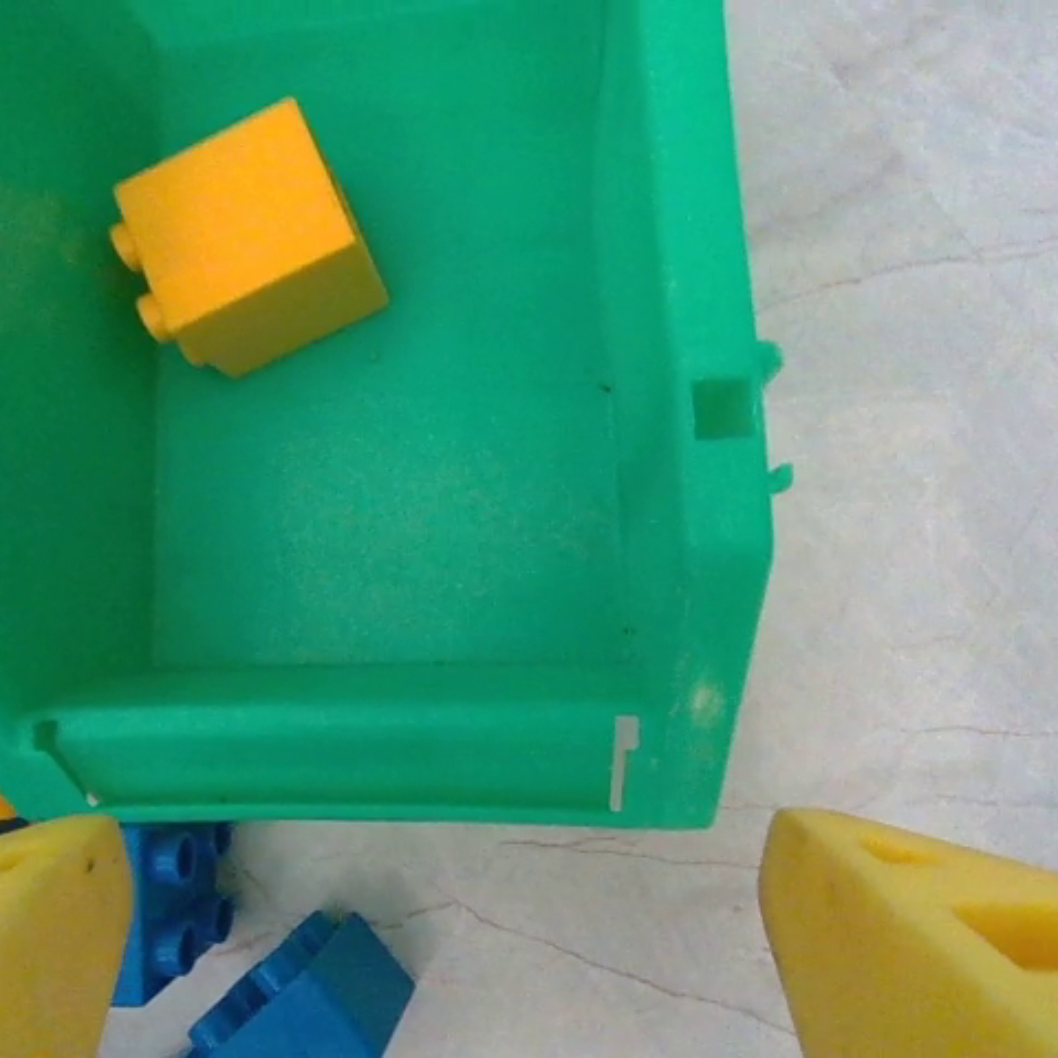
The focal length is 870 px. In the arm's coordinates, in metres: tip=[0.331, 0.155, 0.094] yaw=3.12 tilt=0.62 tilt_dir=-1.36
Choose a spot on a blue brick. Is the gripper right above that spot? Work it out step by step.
Blue brick: pixel (329, 997)
Spot straight below the gripper: (486, 795)
Gap right in the picture ≈ -0.028 m
Gap up in the picture ≈ -0.035 m
Picture right, in the arm's axes = (cos(yaw), sin(yaw)) = (cos(3.12), sin(3.12)) = (-1.000, 0.022)
Picture up, in the arm's axes = (-sin(yaw), cos(yaw)) = (-0.022, -1.000)
Move = gap right × picture right + gap up × picture up = -0.028 × (-1.000, 0.022) + (-0.035) × (-0.022, -1.000) = (0.029, 0.034) m
New position = tip + move = (0.331, 0.155) + (0.029, 0.034) = (0.360, 0.189) m
Length of the move = √(0.029² + 0.034²) = 0.045 m
Lined up (within 0.02 m)? 0.045 ≥ 0.02, so no
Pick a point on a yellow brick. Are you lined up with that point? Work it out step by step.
Yellow brick: pixel (241, 232)
Spot straight below the gripper: (486, 795)
Gap right in the picture ≈ -0.043 m
Gap up in the picture ≈ 0.098 m
Picture right, in the arm's axes = (cos(yaw), sin(yaw)) = (cos(3.12), sin(3.12)) = (-1.000, 0.022)
Picture up, in the arm's axes = (-sin(yaw), cos(yaw)) = (-0.022, -1.000)
Move = gap right × picture right + gap up × picture up = -0.043 × (-1.000, 0.022) + 0.098 × (-0.022, -1.000) = (0.041, -0.099) m
New position = tip + move = (0.331, 0.155) + (0.041, -0.099) = (0.372, 0.056) m
Length of the move = √(0.041² + (-0.099)²) = 0.107 m
Lined up (within 0.02 m)? 0.107 ≥ 0.02, so no
